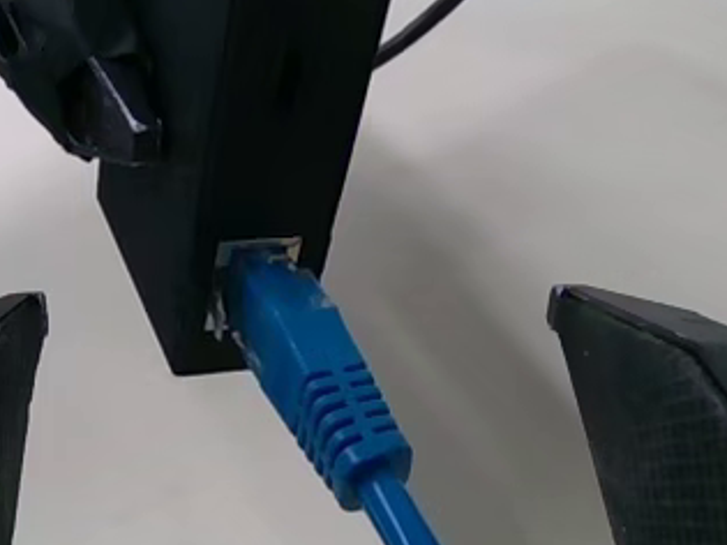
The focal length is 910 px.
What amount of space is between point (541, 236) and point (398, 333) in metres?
0.051

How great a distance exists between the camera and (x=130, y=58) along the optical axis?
116 mm

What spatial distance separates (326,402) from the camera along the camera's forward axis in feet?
0.308

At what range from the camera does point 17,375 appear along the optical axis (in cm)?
9.6

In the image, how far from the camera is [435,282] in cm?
27.3

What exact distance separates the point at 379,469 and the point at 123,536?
16.9 cm

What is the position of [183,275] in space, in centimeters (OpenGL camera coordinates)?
(-2.3, 0.0, -11.7)

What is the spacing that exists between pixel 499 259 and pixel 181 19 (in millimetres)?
178

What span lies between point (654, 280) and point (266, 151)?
168mm

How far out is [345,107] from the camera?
11.2 centimetres

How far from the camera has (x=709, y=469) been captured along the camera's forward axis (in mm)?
77

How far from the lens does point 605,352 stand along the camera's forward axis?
98 millimetres

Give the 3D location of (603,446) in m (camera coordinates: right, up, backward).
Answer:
(0.024, -0.018, -0.098)

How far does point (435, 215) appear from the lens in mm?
291

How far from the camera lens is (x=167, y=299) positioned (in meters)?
0.122

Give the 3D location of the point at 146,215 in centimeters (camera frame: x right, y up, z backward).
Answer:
(-3.0, 0.8, -12.5)

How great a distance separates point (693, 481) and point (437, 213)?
0.213 m
